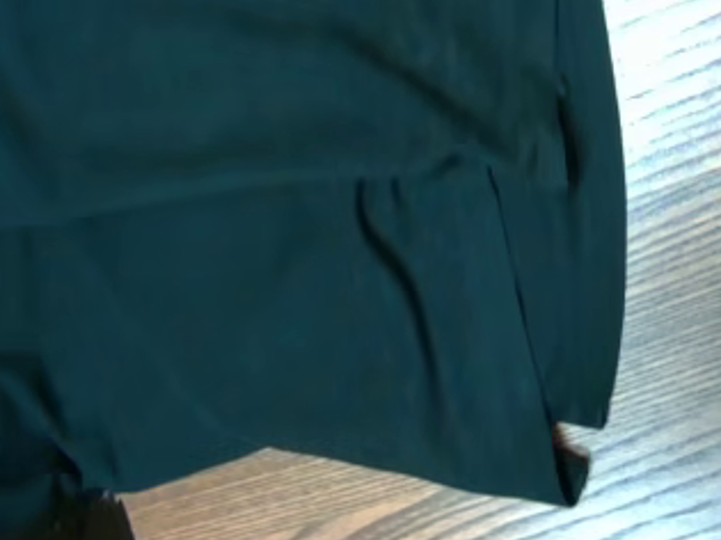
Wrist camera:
The spot at pixel (431, 14) lies at roughly 12.1 inches from the camera.
Relative to the camera, the spot at pixel (415, 449) sits at a depth of 13.8 inches.
The spot at pixel (60, 422) has a depth from the camera of 16.9 inches.
Of the two, the spot at pixel (511, 518) and the spot at pixel (255, 527), the farther is the spot at pixel (255, 527).
In this image, the depth of the spot at pixel (165, 502) is roughly 16.8 inches.
The camera is separated from the spot at pixel (129, 181) by 15.1 inches.
